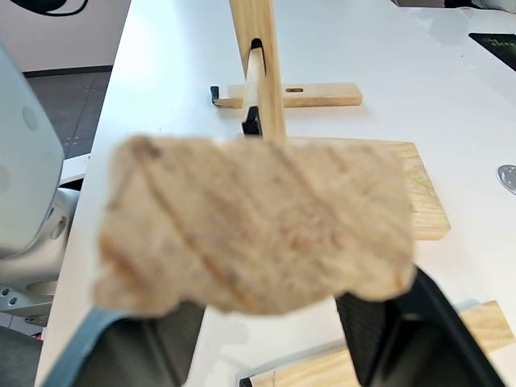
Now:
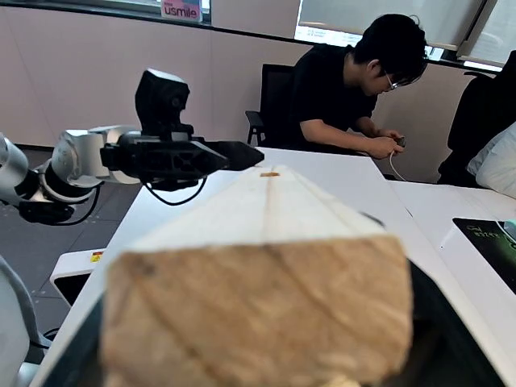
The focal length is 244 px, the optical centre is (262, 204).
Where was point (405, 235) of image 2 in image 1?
[427, 48]
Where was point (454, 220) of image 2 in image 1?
[470, 35]
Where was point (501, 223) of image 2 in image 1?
[514, 37]
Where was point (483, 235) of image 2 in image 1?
[499, 45]
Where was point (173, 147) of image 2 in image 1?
out of view
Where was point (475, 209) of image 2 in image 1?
[488, 26]
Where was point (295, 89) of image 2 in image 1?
out of view
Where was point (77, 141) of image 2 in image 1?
out of view
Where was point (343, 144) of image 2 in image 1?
out of view
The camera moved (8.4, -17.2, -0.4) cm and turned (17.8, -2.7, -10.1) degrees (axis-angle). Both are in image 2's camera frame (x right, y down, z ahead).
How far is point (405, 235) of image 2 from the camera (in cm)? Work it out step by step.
Same point in image 1: (427, 48)
Lens distortion: small
Without the rotation = (427, 48) rotated by (-17.8, 2.7, 10.1) degrees = (440, 164)
Disparity in y = 164 − 235 = -71 px
Pixels from centre = 164 − 204 = -40 px
Depth = (focal length × move down − pixels from centre × move ahead) ÷ disparity = (244 × (-17.2) − (-40) × (-0.4)) ÷ (-71) = (-4196.8 − 16) ÷ (-71) = -4212.8 ÷ (-71) = 59.3 cm
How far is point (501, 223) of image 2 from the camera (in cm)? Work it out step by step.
Same point in image 1: (514, 37)
Lens distortion: too large to triangulate
Depth ≈ 68.1 cm
